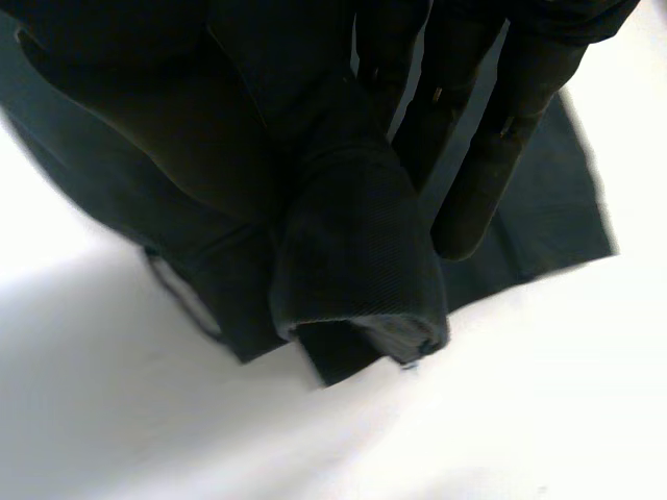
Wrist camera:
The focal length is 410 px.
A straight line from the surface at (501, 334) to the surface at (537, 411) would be 5 cm long.
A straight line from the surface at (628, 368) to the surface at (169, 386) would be 31 cm long.
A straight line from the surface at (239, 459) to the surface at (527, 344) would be 19 cm long.
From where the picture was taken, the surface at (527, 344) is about 26 cm away.
